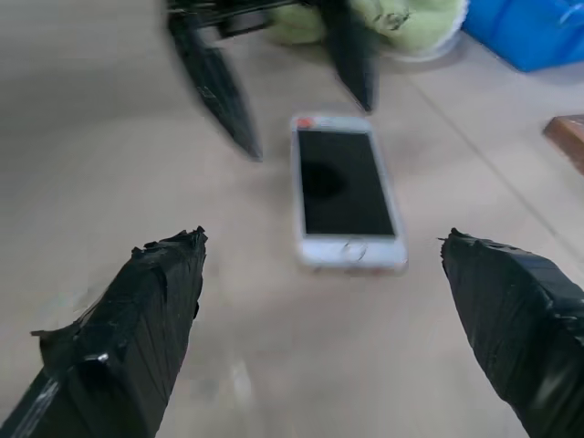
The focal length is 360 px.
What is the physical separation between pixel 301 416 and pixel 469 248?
93 mm

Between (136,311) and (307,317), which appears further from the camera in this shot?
(307,317)

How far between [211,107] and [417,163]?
14.4 cm

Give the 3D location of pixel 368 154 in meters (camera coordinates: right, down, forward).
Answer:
(0.052, -0.041, 0.230)

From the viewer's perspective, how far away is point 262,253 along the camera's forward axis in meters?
0.183

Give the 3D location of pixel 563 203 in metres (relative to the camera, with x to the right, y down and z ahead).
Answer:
(0.176, -0.009, 0.226)

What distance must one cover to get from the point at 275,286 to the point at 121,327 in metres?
0.115

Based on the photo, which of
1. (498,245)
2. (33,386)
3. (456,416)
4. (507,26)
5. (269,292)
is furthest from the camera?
(507,26)

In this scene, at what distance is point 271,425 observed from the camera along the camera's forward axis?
134mm

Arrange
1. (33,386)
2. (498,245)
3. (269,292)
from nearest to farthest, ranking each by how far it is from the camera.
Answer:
(33,386) < (498,245) < (269,292)

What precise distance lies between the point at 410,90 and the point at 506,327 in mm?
259

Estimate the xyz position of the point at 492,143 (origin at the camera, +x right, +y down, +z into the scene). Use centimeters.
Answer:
(14.9, -5.4, 25.9)

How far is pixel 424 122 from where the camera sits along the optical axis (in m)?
0.266

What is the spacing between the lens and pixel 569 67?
1.118ft

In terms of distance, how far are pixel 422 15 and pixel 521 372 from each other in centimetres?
29.2

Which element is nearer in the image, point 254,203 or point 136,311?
point 136,311

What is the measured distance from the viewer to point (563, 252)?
0.201 metres

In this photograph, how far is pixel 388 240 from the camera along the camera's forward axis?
0.189m

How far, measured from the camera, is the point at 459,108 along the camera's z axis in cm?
28.2

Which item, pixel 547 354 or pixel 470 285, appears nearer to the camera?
pixel 547 354

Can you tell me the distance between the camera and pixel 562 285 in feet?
0.216

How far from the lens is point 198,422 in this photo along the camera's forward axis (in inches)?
5.19
